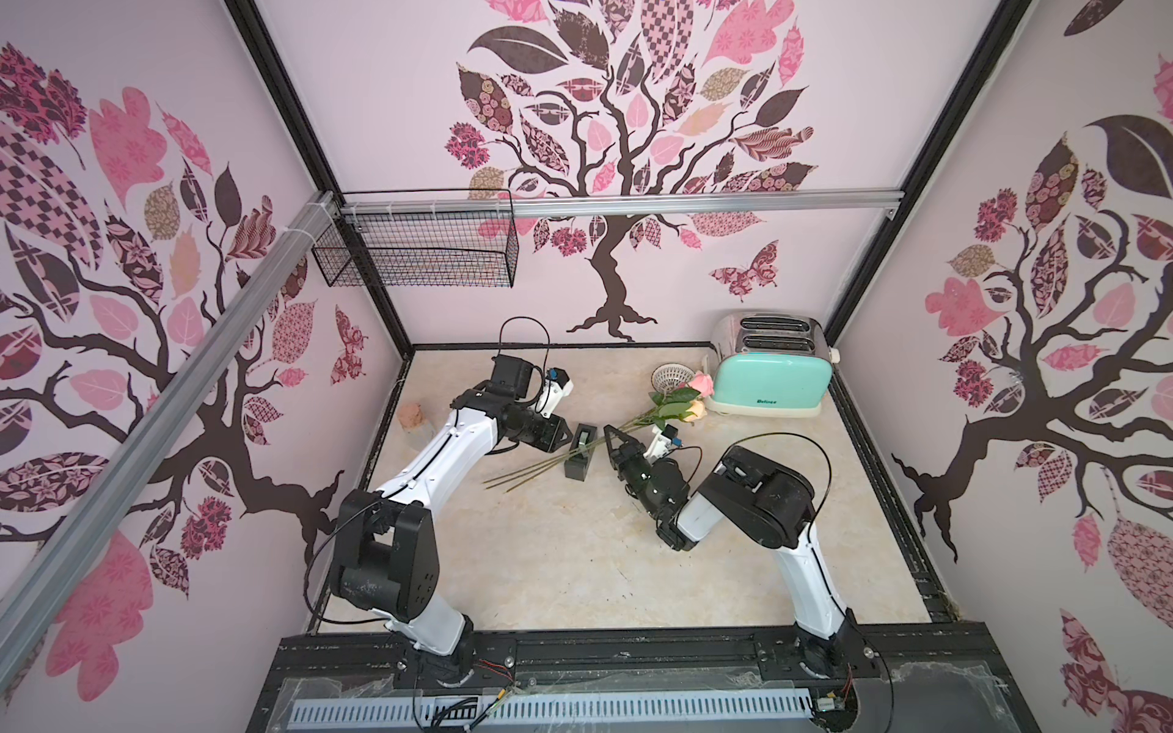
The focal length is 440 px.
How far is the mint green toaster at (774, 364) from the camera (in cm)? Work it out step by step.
Endpoints: (715, 364), (833, 364)
Real span ≈ 24.9 cm
Span in the image = 833 − 715 = 118 px
Distance from the camera = focal length × real span ÷ span in the image = 440 × 24.9 ÷ 118 = 92.8 cm
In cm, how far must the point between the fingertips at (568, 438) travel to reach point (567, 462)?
9.7
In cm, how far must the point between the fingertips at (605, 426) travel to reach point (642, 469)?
12.7
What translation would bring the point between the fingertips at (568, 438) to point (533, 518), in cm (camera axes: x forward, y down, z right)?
5.3, 17.2, -7.7
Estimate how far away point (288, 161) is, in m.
0.819
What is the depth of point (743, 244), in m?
1.054
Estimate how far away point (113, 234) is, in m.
0.515
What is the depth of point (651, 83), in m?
0.788
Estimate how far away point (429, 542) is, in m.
0.470
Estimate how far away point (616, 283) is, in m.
1.134
